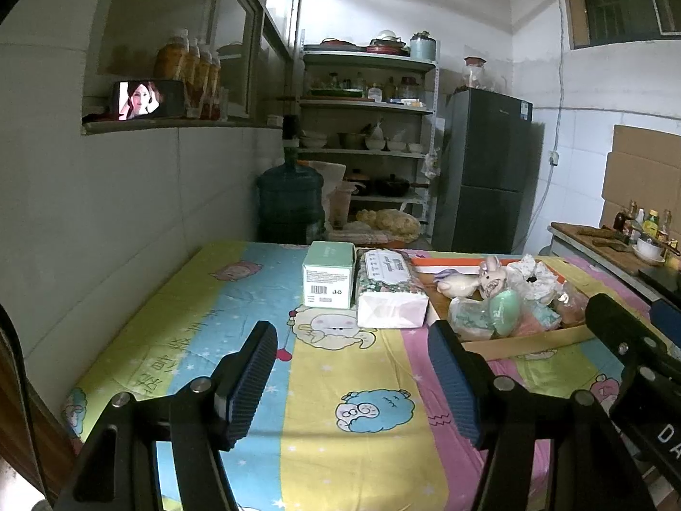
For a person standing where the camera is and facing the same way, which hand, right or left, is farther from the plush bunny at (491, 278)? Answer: left
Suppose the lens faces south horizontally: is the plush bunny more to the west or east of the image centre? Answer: west
